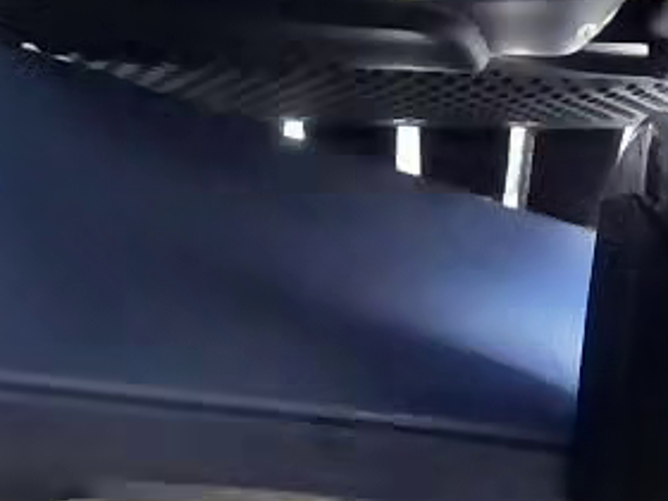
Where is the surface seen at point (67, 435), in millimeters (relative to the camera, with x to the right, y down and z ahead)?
(-24, 17, 70)

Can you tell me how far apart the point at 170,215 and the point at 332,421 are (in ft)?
0.10

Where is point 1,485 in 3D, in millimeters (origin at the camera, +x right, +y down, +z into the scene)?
(-33, 24, 76)

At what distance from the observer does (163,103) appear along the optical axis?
9.8 cm

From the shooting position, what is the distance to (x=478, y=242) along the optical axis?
8.9 cm

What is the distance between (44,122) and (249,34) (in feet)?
0.12

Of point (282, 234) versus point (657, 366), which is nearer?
point (657, 366)

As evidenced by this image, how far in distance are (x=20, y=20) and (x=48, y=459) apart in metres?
0.04

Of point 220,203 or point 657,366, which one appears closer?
point 657,366

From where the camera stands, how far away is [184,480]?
0.07 m

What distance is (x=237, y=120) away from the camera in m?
0.10

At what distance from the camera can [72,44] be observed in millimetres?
74

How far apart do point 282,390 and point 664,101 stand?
5.1cm

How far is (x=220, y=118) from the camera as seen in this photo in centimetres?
10.0

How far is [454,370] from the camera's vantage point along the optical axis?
72 mm

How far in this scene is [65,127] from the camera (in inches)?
3.53

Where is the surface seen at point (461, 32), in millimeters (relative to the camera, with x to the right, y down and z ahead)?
(11, -19, 63)

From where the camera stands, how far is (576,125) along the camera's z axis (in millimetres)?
95

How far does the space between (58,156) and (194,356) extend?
0.099 ft

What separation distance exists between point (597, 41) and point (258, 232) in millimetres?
41
